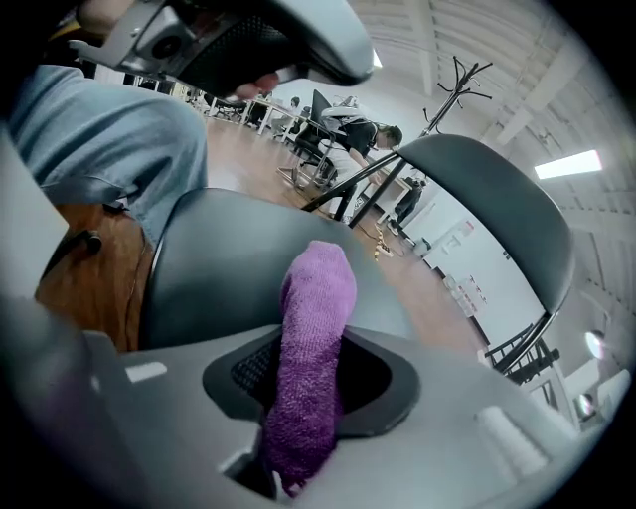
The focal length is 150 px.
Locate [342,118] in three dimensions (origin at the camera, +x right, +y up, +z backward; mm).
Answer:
(247, 1219, -1110)

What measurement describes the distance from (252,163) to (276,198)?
0.71 m

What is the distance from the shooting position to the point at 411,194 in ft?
6.25

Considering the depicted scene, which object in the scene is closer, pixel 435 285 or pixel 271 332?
pixel 271 332

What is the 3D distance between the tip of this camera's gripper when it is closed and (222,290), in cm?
7.9

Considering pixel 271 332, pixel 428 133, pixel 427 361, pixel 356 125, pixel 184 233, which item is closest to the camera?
pixel 427 361

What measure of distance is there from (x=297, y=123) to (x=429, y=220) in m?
3.75

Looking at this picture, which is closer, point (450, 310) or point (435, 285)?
point (450, 310)

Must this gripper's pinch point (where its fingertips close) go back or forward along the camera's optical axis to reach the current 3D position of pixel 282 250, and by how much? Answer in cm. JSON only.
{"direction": "forward", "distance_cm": 8.8}

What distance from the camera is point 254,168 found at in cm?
137.4

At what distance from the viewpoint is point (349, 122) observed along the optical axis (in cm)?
110.6

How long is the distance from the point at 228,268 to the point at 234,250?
1.03 inches

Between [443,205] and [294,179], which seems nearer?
[294,179]

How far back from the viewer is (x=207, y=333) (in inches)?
3.56

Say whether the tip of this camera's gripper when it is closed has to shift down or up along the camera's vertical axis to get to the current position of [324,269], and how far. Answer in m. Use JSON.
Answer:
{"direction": "up", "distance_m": 0.040}

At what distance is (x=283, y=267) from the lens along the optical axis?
175 mm

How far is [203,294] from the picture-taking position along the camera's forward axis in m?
0.11

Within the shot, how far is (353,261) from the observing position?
0.28 metres

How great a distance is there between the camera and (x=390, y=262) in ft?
4.78

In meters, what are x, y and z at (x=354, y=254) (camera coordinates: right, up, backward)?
(0.077, -0.008, -0.295)

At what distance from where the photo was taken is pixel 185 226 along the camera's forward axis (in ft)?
0.44

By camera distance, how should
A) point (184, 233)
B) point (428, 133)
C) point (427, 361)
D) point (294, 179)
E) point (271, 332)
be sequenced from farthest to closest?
point (294, 179) → point (428, 133) → point (184, 233) → point (271, 332) → point (427, 361)

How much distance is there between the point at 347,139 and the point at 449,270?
2.85m

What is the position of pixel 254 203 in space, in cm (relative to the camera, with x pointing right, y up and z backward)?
(-9.9, 7.7, -22.8)

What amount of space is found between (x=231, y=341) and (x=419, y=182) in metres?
2.54

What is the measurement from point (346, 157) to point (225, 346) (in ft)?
4.81

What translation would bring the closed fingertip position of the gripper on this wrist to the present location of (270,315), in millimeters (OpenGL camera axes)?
(-34, -7, -22)
